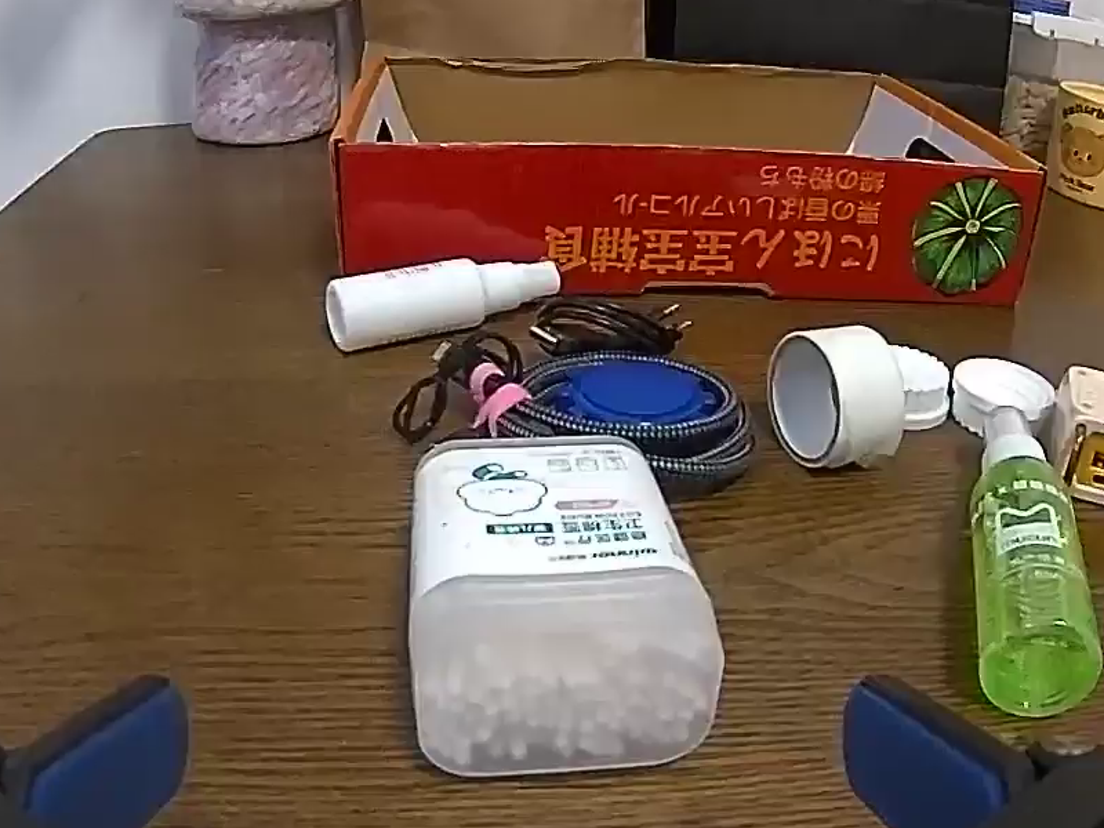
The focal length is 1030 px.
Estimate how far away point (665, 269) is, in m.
0.45
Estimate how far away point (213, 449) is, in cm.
34.1
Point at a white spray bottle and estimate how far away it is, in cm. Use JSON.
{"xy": [435, 301], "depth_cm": 40.4}
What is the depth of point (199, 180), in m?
0.62
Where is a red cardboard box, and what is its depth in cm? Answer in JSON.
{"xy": [683, 229], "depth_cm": 44.1}
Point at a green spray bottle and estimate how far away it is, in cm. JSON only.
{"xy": [1035, 588], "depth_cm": 23.4}
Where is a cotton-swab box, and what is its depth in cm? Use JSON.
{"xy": [559, 609], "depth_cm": 20.9}
